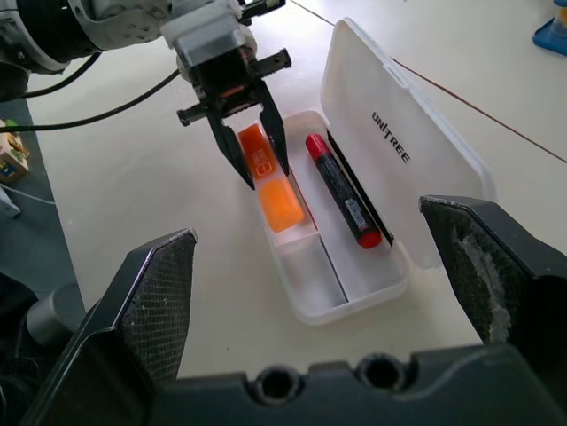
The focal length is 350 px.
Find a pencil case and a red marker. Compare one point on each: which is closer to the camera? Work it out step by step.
Pencil case: at (403, 169), depth ≈ 23.2 cm
Red marker: at (342, 191), depth ≈ 28.2 cm
Compare the depths: 23.2 < 28.2
Closer to the camera: pencil case
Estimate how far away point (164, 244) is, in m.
0.082
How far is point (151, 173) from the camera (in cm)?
34.6
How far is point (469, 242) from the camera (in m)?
0.076
